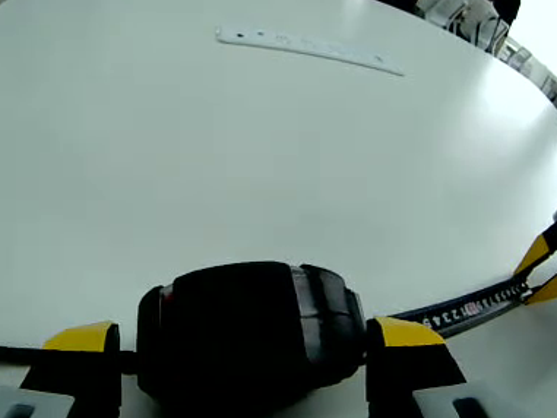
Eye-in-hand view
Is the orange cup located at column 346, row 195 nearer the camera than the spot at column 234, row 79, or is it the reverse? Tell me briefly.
I can't tell, because I don't see any orange cup.
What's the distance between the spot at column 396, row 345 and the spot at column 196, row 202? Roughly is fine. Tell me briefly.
Roughly 15 cm in a straight line.
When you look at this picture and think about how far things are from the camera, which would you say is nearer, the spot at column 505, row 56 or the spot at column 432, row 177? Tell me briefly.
That's the spot at column 432, row 177.
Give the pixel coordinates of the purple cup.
I can't tell, because I don't see any purple cup.
